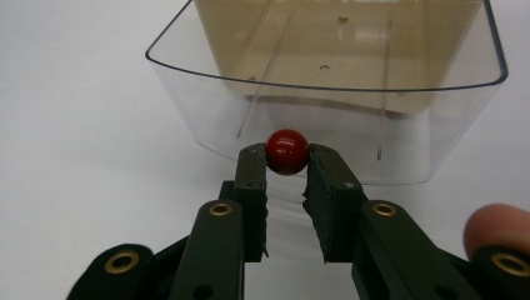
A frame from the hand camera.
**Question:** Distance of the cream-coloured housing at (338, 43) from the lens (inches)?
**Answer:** about 8.7 in

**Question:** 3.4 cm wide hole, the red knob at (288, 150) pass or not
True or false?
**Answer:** true

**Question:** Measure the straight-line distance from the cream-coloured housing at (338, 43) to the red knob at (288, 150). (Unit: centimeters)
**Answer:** about 16.0 cm

